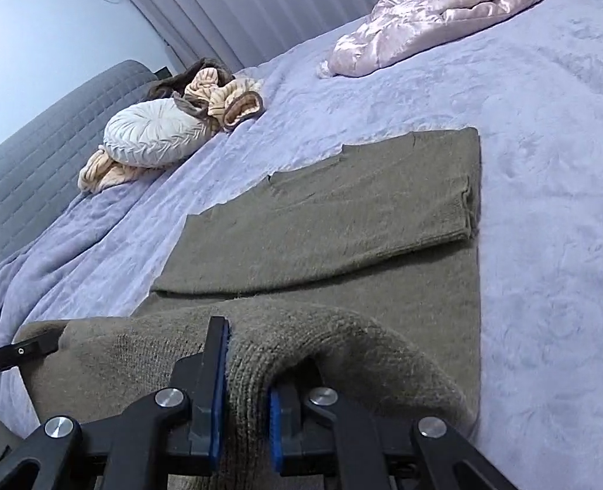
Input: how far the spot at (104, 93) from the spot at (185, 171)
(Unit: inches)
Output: 40.6 inches
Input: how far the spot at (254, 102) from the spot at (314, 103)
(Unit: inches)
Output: 10.9 inches
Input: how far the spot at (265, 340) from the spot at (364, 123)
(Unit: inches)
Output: 19.7 inches
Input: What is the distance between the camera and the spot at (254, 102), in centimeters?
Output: Somewhere near 94.5 centimeters.
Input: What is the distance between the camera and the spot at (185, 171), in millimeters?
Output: I'd estimate 919 millimeters.
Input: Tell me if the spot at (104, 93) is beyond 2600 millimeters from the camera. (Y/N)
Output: N.
